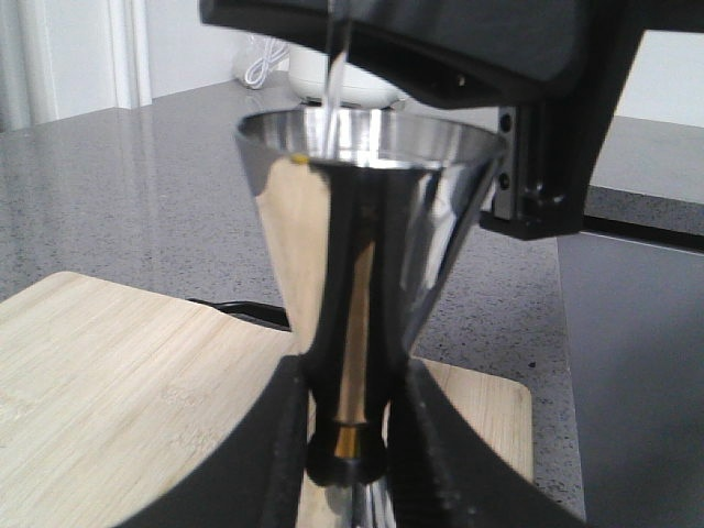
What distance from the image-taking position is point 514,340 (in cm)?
33.8

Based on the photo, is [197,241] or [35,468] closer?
[35,468]

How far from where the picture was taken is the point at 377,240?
78 mm

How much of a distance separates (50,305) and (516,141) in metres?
0.265

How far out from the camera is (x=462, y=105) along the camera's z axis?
146mm

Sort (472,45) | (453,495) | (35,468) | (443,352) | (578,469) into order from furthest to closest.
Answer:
(443,352)
(578,469)
(35,468)
(472,45)
(453,495)

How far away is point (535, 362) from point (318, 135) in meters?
0.253

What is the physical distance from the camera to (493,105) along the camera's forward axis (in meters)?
0.139

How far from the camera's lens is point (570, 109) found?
0.132 meters

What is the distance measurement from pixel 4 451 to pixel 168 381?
2.58 inches

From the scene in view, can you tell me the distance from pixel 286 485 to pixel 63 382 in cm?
21.2

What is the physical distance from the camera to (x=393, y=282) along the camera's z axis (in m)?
0.083

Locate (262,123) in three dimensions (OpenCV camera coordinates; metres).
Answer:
(-0.017, -0.022, 0.102)

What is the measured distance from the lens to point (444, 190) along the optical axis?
0.249ft

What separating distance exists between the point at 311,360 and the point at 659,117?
1.222m

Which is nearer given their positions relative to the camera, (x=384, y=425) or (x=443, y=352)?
(x=384, y=425)

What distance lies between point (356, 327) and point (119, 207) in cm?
44.0

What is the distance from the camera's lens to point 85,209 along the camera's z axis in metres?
0.465

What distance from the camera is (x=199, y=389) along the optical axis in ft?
0.805

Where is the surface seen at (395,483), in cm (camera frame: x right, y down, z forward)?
(0.8, 4.3, 9.6)

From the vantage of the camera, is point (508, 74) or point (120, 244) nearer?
point (508, 74)

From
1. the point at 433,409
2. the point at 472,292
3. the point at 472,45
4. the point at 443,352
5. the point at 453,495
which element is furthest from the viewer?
the point at 472,292

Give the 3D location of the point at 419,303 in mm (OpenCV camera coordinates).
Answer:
(11, 10, 90)
